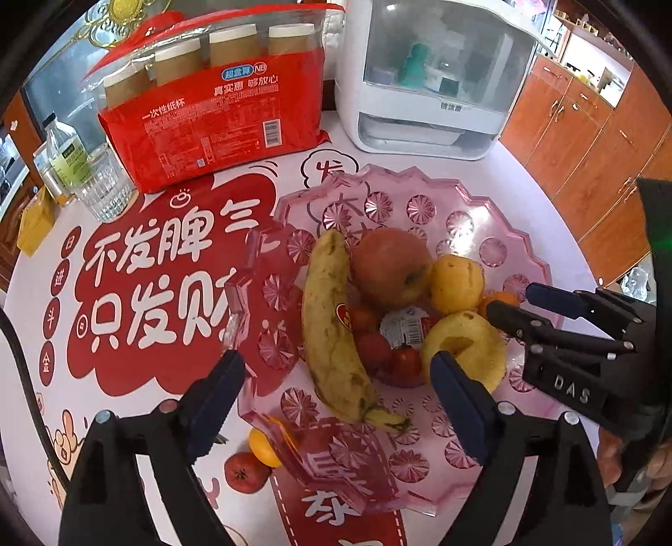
Operator: Find out if the spot at <249, 133> is farther than 0.2 m from the camera
Reply YES or NO.
Robot: YES
Operator: Would the spot at <458, 141> be farther from the viewpoint than the spot at <336, 346>? Reply YES or NO.
Robot: YES
Operator: What is the distance between the camera and the spot at <234, 328>? No need to be exact.
Robot: Approximately 0.15 m
Operator: Compare the depth of the spot at <480, 91> and the spot at <520, 110>. Which is farther?
Robot: The spot at <520, 110>
Operator: What depth would a depth sensor at the camera report for the spot at <222, 267>? No need to be exact.
Robot: Approximately 0.24 m
Operator: If you measured straight from the spot at <222, 267> to the spot at <458, 141> with a ruler, what would you get? No need to be exact.
Robot: Approximately 0.39 m
Operator: Work out how far the spot at <520, 110> is from the spot at <336, 346>. No need to be exact.
Robot: Approximately 2.15 m
